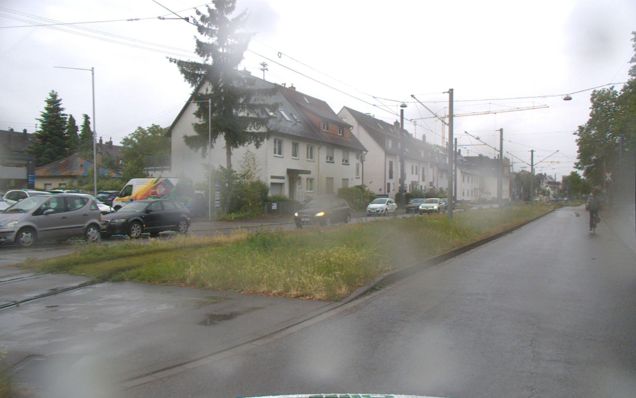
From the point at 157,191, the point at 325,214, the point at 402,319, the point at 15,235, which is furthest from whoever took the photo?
the point at 157,191

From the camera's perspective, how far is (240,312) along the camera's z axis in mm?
8624

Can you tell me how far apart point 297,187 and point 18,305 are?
3992 cm

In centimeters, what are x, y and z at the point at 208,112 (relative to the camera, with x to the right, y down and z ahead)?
(-802, -555, 3746)

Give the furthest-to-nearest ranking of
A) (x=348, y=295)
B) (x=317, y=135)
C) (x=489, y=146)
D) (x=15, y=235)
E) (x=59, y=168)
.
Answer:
(x=59, y=168) > (x=317, y=135) > (x=489, y=146) > (x=15, y=235) > (x=348, y=295)

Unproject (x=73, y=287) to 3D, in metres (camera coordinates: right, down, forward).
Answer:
(-4.05, 1.42, 8.69)

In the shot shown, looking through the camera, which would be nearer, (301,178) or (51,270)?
(51,270)

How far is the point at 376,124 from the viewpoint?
7725cm

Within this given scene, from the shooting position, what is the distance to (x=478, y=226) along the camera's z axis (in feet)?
71.0

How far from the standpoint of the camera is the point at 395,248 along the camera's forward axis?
1224 centimetres

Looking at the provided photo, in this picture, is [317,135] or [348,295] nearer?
[348,295]

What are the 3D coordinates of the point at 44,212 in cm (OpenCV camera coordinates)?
(-872, 51, 1675)

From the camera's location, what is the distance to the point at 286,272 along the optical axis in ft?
27.2

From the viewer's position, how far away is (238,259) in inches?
363

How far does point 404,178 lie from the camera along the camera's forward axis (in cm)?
7600

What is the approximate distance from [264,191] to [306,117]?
14177 millimetres

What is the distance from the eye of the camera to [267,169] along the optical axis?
4270 cm

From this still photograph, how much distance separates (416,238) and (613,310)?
7.77m

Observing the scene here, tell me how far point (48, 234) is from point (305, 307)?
41.8 feet

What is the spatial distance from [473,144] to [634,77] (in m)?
15.2

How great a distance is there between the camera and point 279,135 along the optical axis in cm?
4421

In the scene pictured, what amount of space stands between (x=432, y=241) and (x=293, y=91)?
44.8 m

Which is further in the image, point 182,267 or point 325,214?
point 325,214
